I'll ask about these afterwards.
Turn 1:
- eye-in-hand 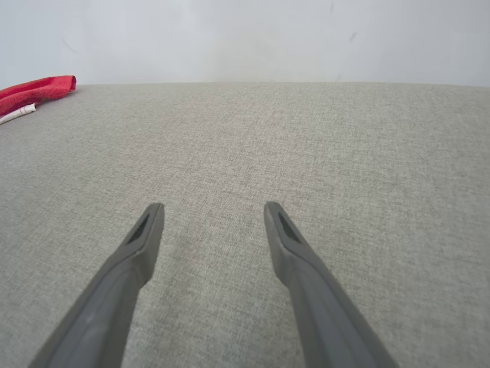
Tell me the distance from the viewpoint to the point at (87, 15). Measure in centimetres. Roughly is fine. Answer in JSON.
{"answer_cm": 44}
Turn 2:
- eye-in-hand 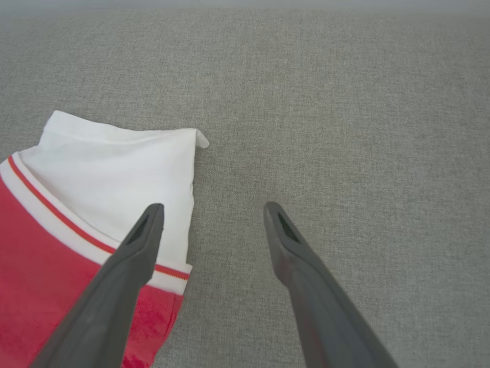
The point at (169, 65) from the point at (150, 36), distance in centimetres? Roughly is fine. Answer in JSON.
{"answer_cm": 4}
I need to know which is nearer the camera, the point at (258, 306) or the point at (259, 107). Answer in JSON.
{"answer": "point at (258, 306)"}
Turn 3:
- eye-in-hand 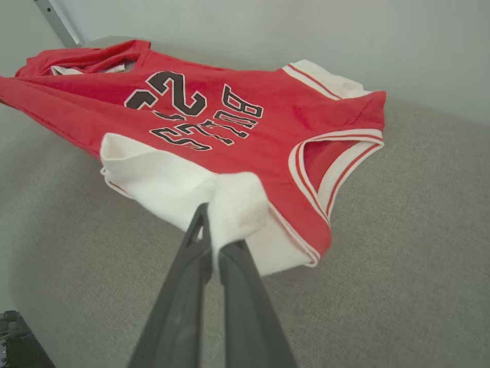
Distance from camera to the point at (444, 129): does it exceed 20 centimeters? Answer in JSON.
{"answer": true}
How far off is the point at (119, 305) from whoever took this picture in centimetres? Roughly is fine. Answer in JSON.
{"answer_cm": 23}
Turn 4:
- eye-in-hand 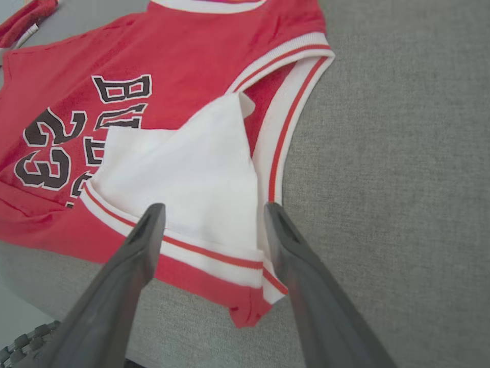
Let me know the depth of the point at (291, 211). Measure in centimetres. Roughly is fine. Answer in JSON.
{"answer_cm": 15}
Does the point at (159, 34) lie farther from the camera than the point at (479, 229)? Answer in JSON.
{"answer": true}
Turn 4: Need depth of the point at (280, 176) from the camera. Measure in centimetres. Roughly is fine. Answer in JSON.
{"answer_cm": 15}
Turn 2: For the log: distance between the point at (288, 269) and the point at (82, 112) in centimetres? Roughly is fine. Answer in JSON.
{"answer_cm": 20}
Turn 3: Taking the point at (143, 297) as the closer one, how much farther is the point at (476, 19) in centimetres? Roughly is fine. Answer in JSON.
{"answer_cm": 11}
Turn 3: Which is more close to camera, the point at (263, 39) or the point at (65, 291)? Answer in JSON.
{"answer": "point at (65, 291)"}
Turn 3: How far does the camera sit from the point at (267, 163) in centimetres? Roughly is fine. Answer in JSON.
{"answer_cm": 26}
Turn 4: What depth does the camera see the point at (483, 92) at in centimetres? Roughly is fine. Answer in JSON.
{"answer_cm": 14}
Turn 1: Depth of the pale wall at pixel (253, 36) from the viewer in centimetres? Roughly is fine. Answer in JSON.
{"answer_cm": 39}
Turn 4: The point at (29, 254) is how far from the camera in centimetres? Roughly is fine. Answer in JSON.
{"answer_cm": 22}
